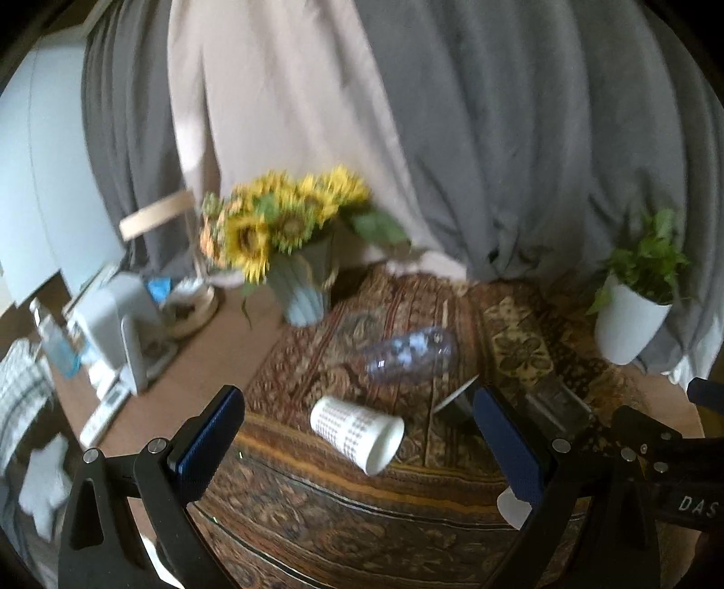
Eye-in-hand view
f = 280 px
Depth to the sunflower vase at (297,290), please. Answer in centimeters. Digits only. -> 46.6
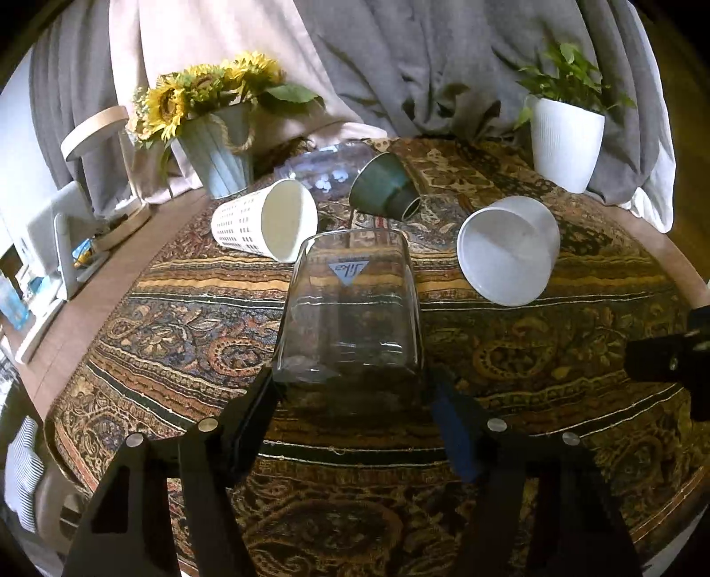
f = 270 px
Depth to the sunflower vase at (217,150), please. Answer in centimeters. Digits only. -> 36.9
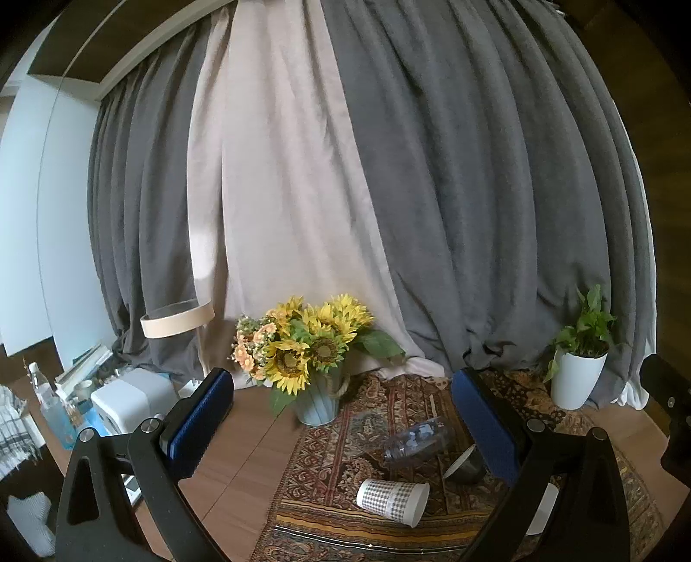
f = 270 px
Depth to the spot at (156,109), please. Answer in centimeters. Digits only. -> 51.4
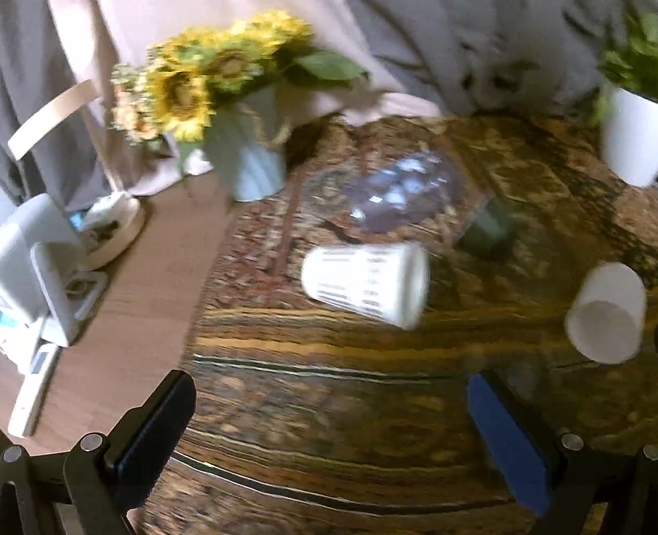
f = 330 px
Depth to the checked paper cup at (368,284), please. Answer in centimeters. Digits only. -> 25.4
